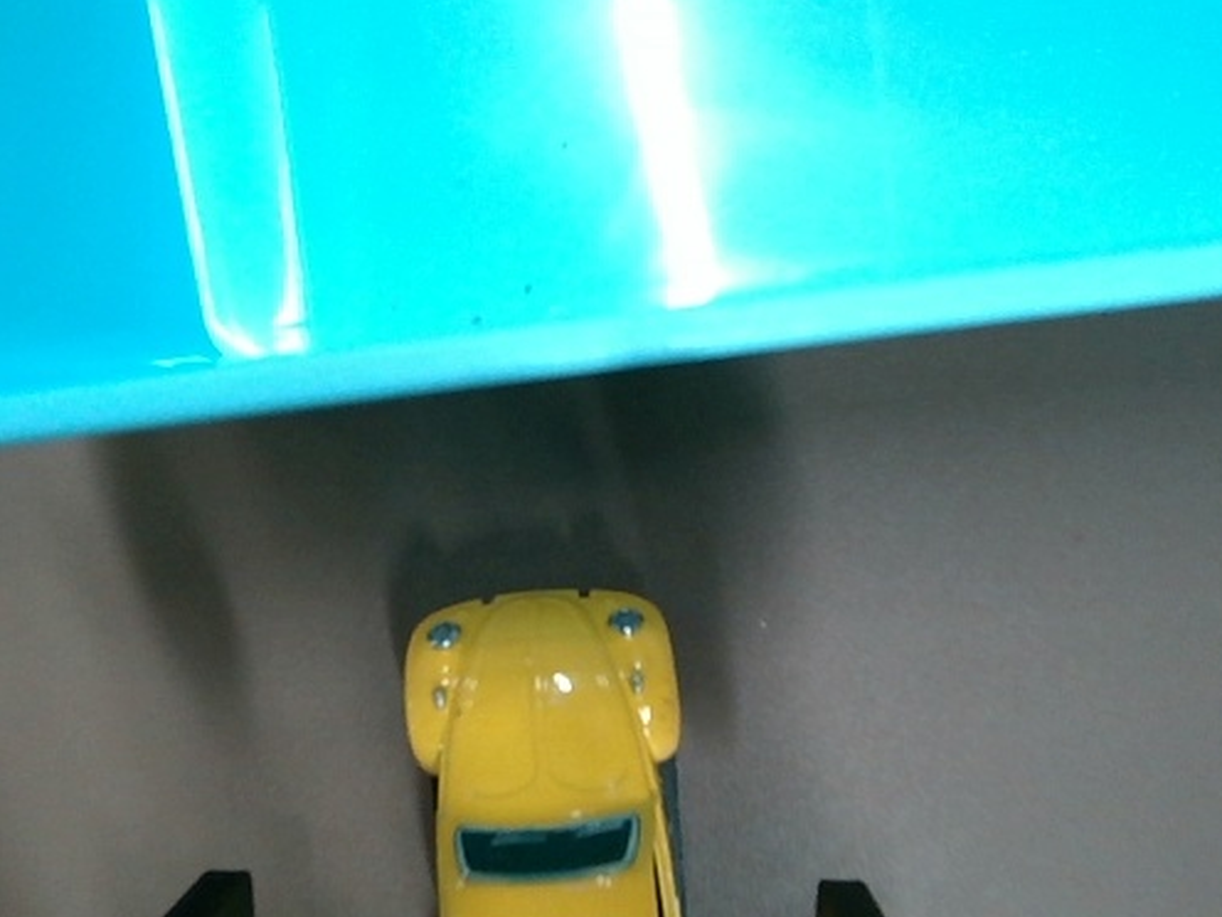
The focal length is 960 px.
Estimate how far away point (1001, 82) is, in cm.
16.5
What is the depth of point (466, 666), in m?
0.163
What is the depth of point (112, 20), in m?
0.147
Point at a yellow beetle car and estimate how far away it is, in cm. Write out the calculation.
Pixel: (550, 868)
Edge pixels: (440, 884), (677, 853)
Size in the image = sqrt((677 - 440)**2 + (884 - 853)**2) = 239 px
Real size ~ 4.1 cm
Distance = focal length * real size / size in the image = 960 * 4.1 / 239 = 16.5 cm
